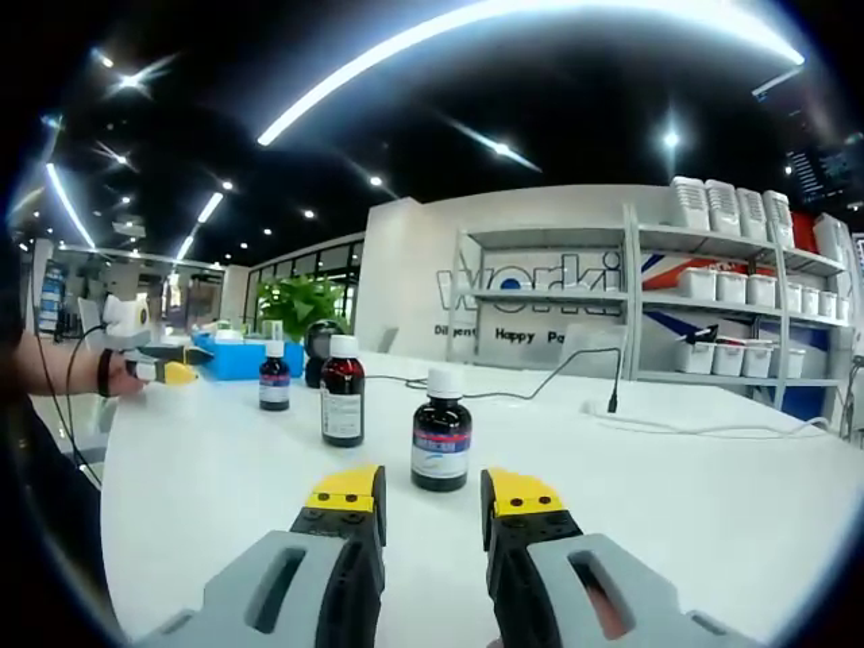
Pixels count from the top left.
Q1. Is the small bottle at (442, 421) narrower than 10 cm or not?
[A] Yes [B] No
A1. [A] Yes

Q2. Looking at this image, is the plant placed to the right or the left of the small bottle?
[A] right [B] left
A2. [B] left

Q3. If the gripper picked up the plant, would it bring it closer to the camera or farther from the camera to place it at the small bottle?
[A] farther [B] closer
A3. [B] closer

